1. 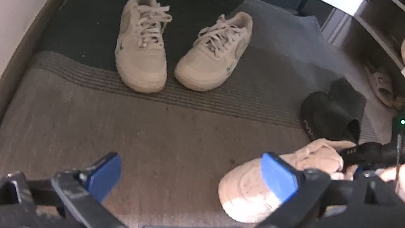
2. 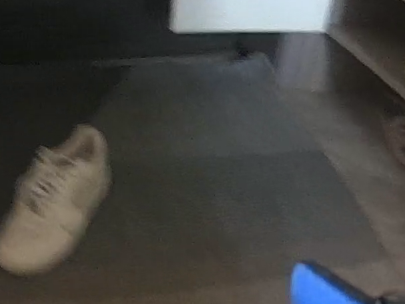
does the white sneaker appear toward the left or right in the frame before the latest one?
left
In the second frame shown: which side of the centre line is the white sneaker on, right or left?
left
